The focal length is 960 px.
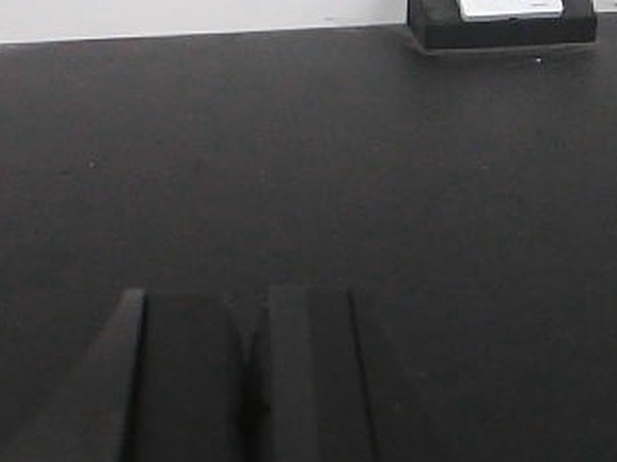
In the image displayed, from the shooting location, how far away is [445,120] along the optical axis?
26.43 inches

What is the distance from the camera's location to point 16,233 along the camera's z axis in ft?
1.732

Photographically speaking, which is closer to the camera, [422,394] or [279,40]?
[422,394]

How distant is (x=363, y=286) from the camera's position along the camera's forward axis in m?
0.477

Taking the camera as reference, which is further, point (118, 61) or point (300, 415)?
point (118, 61)

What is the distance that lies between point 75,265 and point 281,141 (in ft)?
0.634

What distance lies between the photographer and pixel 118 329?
109 mm

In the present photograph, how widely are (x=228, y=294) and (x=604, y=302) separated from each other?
0.174 m

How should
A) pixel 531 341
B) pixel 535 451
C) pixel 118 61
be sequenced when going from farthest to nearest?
pixel 118 61, pixel 531 341, pixel 535 451

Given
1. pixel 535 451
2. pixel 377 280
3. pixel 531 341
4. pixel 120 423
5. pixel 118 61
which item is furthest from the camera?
pixel 118 61

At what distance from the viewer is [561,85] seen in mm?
731

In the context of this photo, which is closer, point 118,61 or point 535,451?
point 535,451

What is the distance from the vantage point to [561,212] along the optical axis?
0.546 meters

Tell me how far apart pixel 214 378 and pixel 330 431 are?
0.015 metres

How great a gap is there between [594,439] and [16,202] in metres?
0.342

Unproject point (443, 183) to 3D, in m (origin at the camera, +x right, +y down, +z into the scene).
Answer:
(0.080, -0.029, 0.582)

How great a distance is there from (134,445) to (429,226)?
45.0 cm

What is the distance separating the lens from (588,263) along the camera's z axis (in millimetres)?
496

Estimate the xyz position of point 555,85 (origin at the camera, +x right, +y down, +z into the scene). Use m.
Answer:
(0.184, -0.109, 0.731)

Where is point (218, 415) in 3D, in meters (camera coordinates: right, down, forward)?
(-0.009, 0.018, 0.096)

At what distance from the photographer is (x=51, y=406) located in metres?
0.091

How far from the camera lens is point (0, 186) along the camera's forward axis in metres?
0.581
